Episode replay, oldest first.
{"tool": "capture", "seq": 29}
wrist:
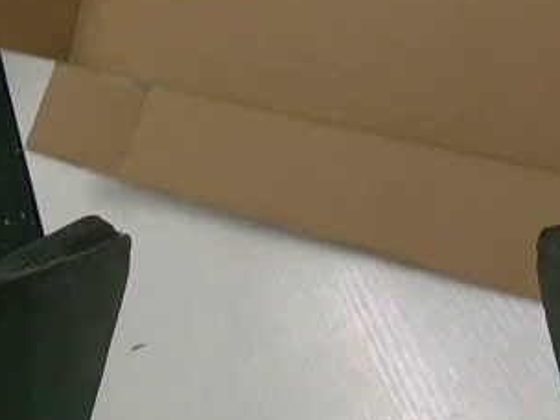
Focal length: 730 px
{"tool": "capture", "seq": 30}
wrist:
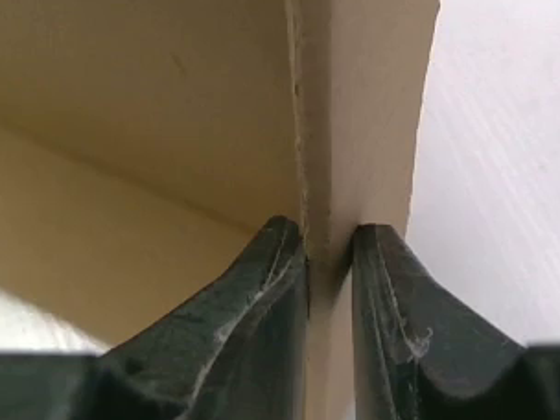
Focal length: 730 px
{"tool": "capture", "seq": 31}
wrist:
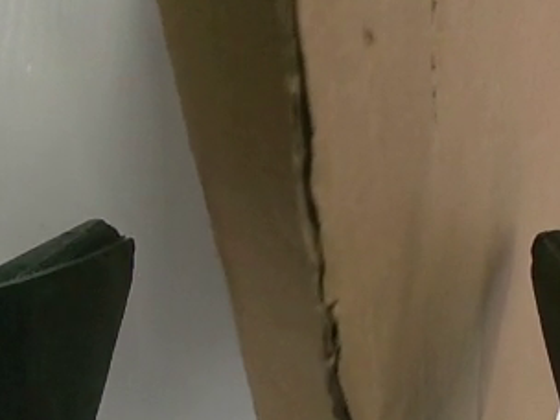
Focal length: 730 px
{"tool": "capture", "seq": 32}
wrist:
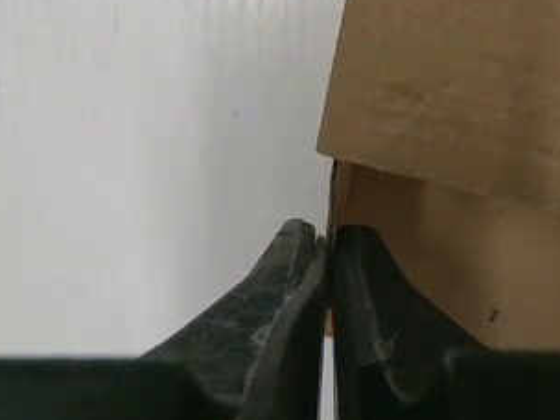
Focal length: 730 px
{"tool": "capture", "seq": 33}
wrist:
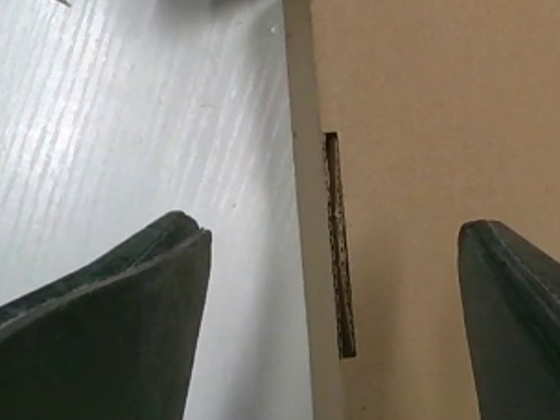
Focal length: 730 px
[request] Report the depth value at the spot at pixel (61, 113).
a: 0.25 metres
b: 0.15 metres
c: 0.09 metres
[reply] a: 0.25 metres
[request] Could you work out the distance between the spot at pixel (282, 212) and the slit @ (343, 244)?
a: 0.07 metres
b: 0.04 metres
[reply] a: 0.07 metres
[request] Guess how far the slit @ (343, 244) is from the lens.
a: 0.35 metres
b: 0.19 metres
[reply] b: 0.19 metres
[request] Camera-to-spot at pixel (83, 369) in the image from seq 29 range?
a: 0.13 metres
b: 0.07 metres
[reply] a: 0.13 metres
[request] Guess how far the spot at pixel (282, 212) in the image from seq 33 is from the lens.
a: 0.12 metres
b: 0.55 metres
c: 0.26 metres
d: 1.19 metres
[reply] c: 0.26 metres
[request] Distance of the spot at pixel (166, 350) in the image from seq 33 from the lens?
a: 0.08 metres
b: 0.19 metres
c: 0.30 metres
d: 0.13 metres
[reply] d: 0.13 metres
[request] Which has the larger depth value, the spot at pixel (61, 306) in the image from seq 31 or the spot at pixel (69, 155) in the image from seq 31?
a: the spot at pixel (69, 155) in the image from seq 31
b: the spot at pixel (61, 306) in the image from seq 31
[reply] a: the spot at pixel (69, 155) in the image from seq 31
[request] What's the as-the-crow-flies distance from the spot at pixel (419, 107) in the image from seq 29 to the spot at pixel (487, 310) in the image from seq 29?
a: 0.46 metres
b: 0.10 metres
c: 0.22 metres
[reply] b: 0.10 metres
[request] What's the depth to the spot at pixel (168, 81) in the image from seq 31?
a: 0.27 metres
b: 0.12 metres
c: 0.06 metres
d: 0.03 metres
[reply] a: 0.27 metres
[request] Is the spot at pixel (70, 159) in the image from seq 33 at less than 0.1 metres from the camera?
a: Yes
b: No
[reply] b: No
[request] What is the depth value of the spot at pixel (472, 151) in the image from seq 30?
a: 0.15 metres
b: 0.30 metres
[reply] b: 0.30 metres
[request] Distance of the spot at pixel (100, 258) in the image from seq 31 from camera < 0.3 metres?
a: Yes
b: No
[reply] a: Yes
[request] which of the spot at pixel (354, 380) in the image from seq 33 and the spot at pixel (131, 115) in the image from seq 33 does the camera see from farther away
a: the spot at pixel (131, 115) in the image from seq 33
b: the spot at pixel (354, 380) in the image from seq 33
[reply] a: the spot at pixel (131, 115) in the image from seq 33
